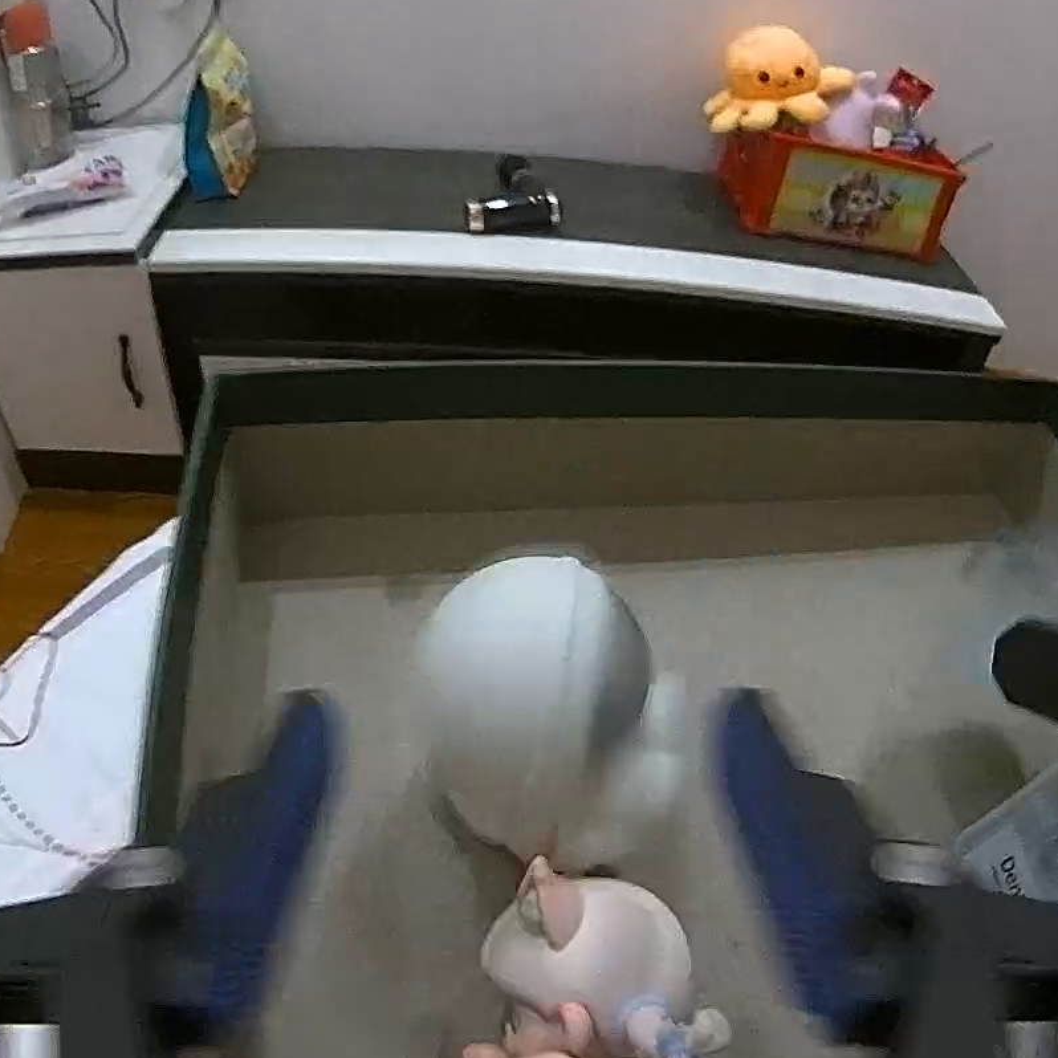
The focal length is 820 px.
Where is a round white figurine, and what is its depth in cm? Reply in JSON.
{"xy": [554, 733], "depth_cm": 14.1}
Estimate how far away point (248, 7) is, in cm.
100.5
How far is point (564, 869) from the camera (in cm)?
15.2
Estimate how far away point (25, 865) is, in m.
0.157
